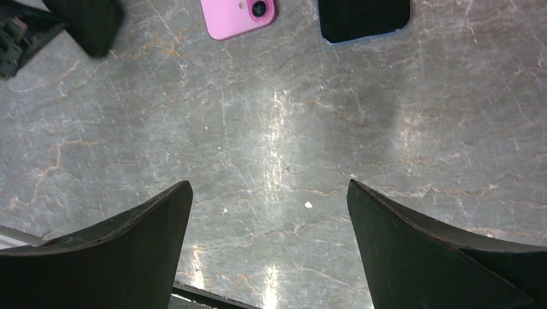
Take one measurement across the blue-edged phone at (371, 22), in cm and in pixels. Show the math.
Actual span: about 6.8 cm
Opposite edges: (320, 22), (407, 22)
Apparent span = 407 - 320 = 87 px
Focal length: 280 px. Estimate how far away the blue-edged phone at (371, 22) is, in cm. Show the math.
Depth = focal length * actual span / apparent span = 280 * 6.8 / 87 = 21.9 cm
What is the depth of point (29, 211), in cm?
45.4
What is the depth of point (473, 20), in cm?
20.5
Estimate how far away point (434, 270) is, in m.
0.070
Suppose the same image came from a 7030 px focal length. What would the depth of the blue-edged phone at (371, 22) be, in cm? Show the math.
Depth = focal length * actual span / apparent span = 7030 * 6.8 / 87 = 549.5 cm
